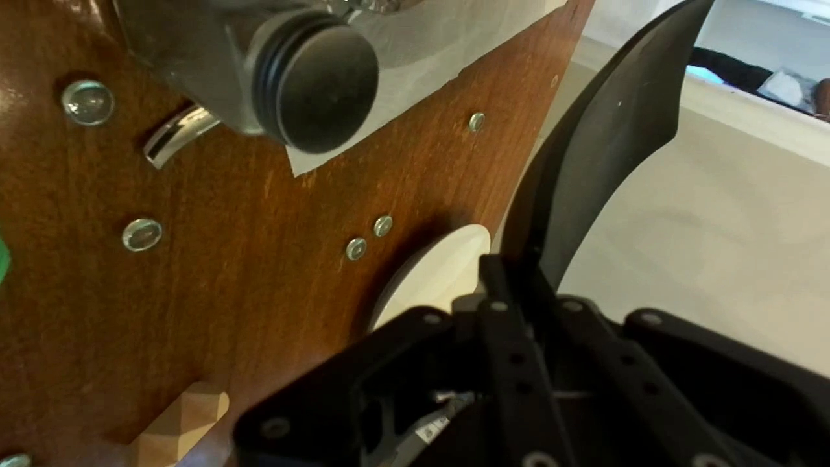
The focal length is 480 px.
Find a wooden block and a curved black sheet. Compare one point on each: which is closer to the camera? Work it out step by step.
Wooden block: at (182, 421), depth ≈ 32.3 cm
Curved black sheet: at (603, 137), depth ≈ 17.0 cm
Depths: 17.0 < 32.3
Closer: curved black sheet
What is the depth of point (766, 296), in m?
1.650
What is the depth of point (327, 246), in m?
0.374
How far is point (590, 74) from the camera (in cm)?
176.1
